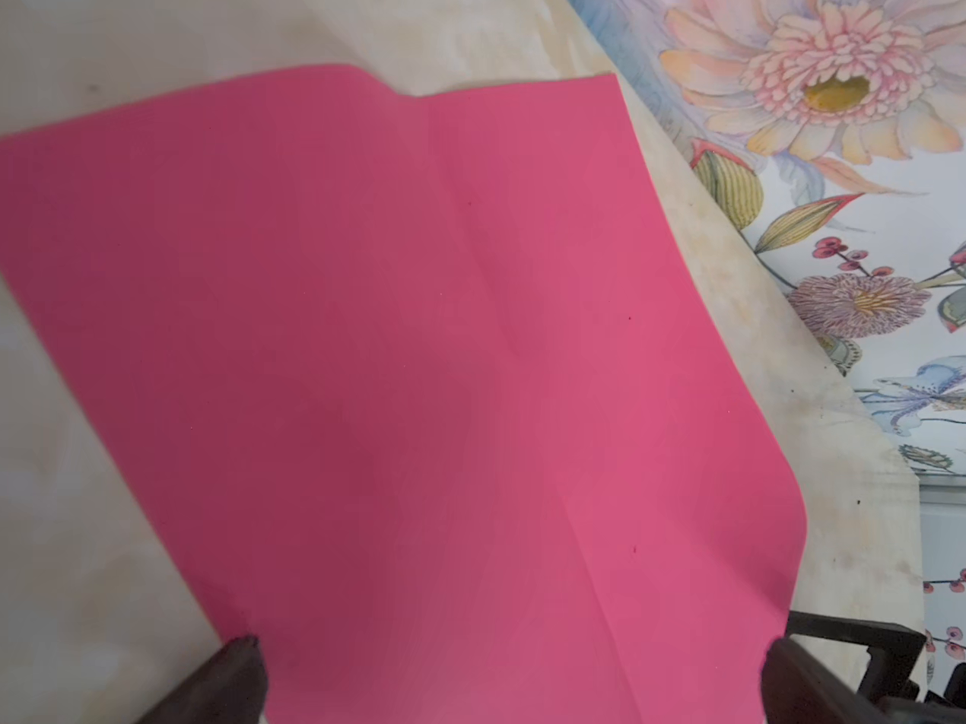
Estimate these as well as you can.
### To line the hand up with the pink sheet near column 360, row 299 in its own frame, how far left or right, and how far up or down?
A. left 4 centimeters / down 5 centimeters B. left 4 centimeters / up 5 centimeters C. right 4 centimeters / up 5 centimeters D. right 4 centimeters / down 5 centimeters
B. left 4 centimeters / up 5 centimeters

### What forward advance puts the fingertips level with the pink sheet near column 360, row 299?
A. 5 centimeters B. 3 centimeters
A. 5 centimeters

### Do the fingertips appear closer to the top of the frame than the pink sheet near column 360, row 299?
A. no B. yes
A. no

